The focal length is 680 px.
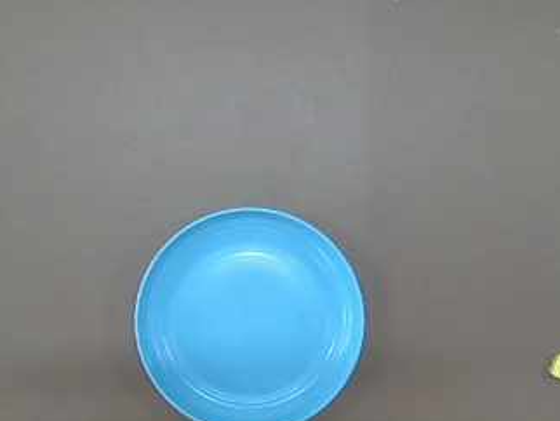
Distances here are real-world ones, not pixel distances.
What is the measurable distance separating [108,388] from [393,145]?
33.5 centimetres

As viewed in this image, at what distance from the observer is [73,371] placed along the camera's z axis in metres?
0.589

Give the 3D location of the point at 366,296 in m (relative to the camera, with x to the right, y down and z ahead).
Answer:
(0.077, 0.078, 0.605)

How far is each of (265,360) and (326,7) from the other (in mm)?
315

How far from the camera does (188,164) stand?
596 millimetres

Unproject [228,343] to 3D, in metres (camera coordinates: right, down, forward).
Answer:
(-0.046, 0.118, 0.589)

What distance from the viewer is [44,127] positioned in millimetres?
588

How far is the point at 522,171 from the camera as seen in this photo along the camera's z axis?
0.615 m

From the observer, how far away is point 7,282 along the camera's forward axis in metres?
0.586

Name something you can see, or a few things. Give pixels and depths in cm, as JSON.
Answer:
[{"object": "blue plate", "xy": [249, 320], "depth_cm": 59.1}]

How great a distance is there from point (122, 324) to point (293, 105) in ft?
0.807

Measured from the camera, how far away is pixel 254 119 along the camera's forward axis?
600mm

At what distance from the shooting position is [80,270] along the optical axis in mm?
590

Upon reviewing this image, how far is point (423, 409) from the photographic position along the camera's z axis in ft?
1.994

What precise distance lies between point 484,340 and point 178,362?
277 millimetres
